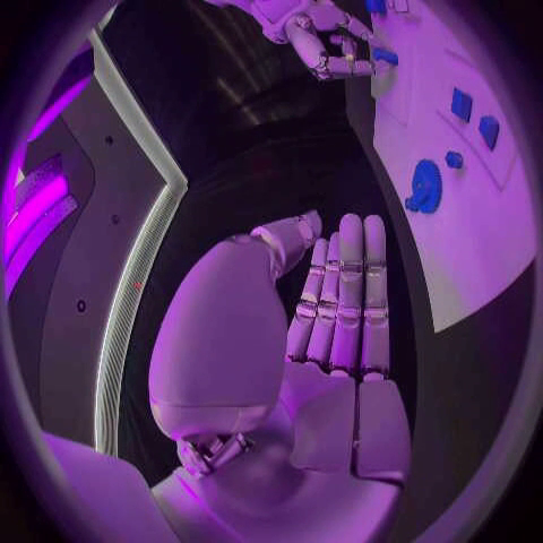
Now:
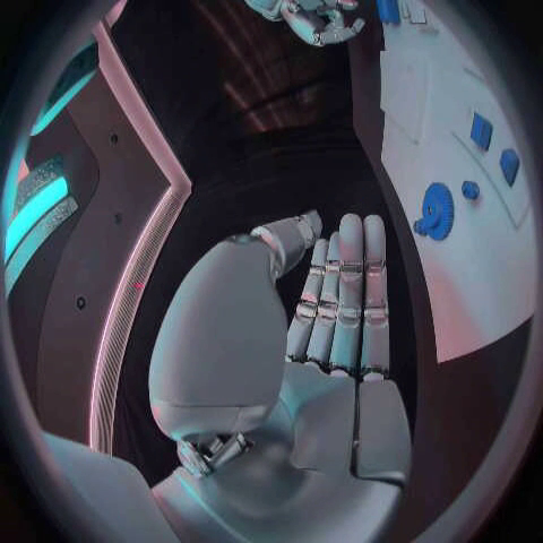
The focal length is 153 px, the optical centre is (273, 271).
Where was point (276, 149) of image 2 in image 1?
[271, 143]
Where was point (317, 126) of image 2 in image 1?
[311, 117]
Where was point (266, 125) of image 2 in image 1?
[260, 118]
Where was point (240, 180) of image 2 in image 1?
[236, 174]
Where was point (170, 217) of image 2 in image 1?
[167, 216]
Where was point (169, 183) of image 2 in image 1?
[165, 182]
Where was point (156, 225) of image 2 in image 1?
[154, 224]
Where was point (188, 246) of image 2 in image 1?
[186, 242]
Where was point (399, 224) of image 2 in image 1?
[393, 205]
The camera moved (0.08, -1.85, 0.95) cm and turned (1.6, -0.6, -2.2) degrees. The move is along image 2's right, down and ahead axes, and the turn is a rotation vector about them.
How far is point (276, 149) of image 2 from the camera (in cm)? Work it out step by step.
Same point in image 1: (271, 143)
Lens distortion: too large to triangulate
Depth by eye ≈ 123.7 cm
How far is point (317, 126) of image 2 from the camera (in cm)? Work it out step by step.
Same point in image 1: (311, 117)
Lens distortion: too large to triangulate
Depth by eye ≈ 108.8 cm
